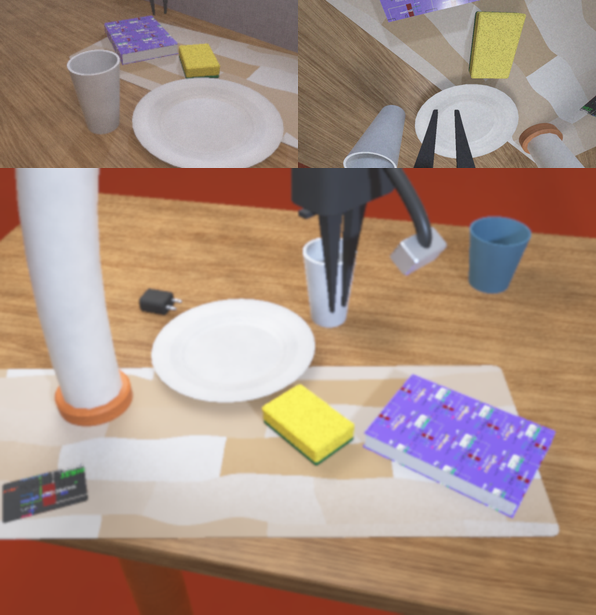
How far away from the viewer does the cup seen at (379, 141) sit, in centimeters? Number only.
19.6

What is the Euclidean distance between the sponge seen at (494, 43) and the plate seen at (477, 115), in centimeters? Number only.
15.5

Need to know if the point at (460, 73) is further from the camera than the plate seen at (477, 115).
no

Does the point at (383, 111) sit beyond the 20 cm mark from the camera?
yes

